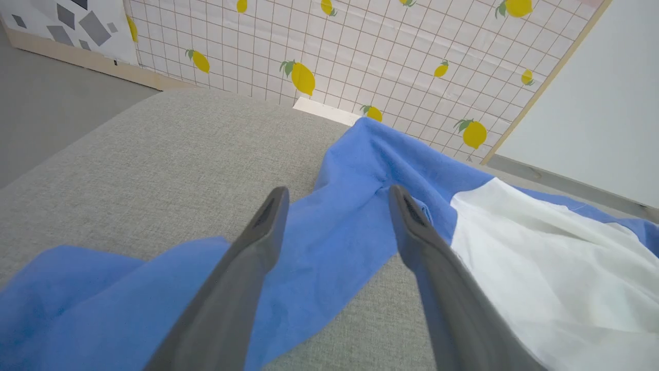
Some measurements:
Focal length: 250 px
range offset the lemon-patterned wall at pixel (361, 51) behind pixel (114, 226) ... 56.2 cm
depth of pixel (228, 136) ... 26.8 cm
